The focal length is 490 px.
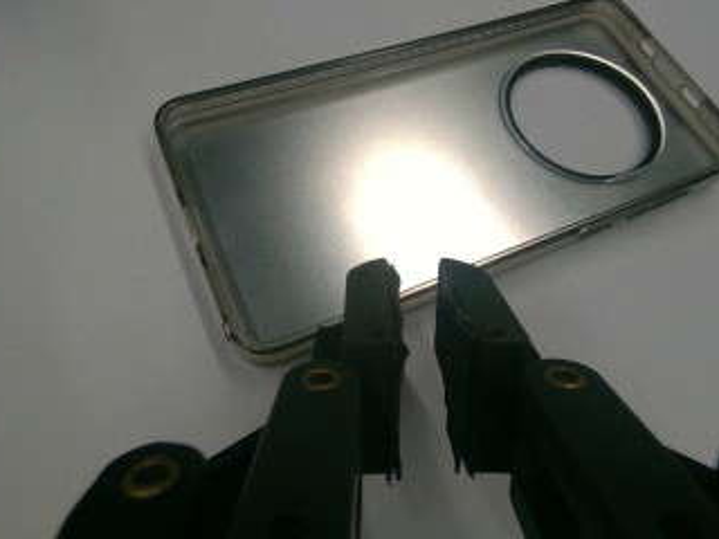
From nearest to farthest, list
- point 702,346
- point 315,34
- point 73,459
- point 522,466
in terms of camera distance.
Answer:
point 522,466, point 73,459, point 702,346, point 315,34

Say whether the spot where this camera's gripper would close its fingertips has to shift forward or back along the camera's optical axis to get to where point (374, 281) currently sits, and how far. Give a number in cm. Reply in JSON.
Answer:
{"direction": "back", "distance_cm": 2.1}

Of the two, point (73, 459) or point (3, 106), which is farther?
point (3, 106)

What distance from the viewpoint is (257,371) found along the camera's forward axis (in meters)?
0.120

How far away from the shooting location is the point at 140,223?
0.437 feet

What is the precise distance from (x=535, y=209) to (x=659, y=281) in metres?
0.041

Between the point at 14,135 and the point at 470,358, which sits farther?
the point at 14,135

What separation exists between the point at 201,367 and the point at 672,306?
0.131 meters

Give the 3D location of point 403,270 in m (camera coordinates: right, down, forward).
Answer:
(0.012, 0.000, 0.133)

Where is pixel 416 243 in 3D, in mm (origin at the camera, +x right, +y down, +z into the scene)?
(16, -7, 138)

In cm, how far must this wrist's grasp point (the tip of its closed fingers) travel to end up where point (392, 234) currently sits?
3.1

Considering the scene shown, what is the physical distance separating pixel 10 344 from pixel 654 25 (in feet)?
0.801

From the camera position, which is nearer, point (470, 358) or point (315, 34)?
point (470, 358)

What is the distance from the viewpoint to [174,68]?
15.7 cm

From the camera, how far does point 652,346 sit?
132mm

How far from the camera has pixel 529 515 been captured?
66 millimetres

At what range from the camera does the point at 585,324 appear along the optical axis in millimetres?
133

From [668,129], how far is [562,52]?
0.151ft

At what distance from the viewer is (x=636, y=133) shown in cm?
16.5

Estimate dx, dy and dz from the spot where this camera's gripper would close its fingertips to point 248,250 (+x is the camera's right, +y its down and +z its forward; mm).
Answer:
(-42, -12, 20)

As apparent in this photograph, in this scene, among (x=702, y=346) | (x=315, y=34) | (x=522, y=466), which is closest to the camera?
(x=522, y=466)

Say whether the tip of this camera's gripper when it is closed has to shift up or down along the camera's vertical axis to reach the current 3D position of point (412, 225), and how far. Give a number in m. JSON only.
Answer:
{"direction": "up", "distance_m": 0.019}

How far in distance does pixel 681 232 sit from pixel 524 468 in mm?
119

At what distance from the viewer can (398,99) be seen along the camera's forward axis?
160 millimetres

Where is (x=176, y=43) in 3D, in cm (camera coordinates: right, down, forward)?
(-6.0, -7.4, 16.1)

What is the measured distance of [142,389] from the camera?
0.116 meters

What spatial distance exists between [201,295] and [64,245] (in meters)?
0.039
